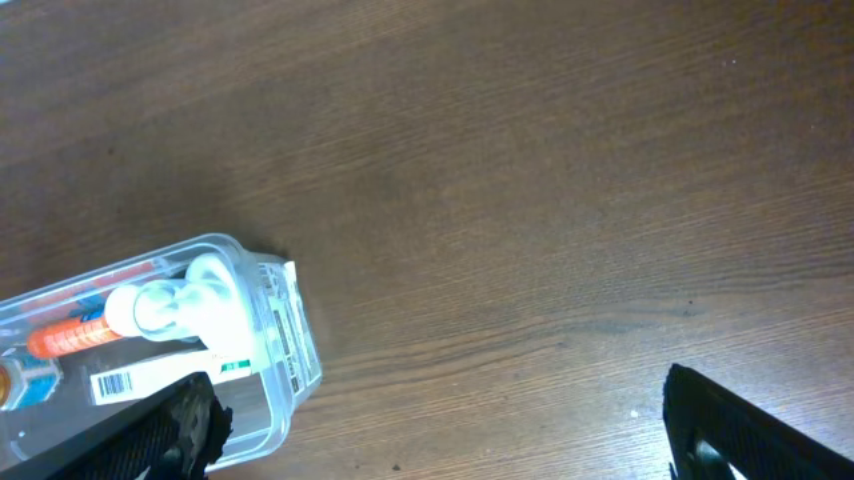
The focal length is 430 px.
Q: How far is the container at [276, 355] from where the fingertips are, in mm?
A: Looks like 191 mm.
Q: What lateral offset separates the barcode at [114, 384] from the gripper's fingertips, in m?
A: Close to 0.220 m to the left.
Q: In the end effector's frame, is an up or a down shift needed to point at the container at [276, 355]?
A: It's down.
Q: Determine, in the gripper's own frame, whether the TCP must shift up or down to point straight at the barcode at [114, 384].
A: Move down.
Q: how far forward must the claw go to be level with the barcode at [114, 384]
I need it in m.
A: Looks like 0.159 m.
